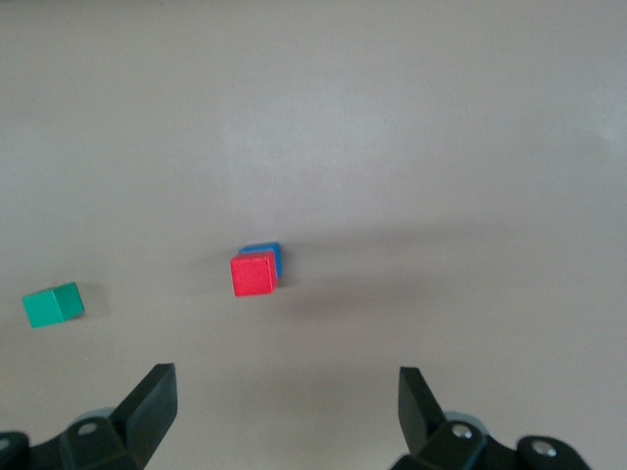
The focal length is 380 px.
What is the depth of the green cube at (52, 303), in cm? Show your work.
Real span ≈ 5.1 cm
Edge pixels: (48, 289), (59, 322)
Span in the image = √((59 − 48)² + (322 − 289)²) = 35 px
Distance = focal length × real span / span in the image = 380 × 5.1 / 35 = 55.4 cm
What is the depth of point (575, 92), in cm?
52.8
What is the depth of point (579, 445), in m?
0.603
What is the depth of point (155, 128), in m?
0.549
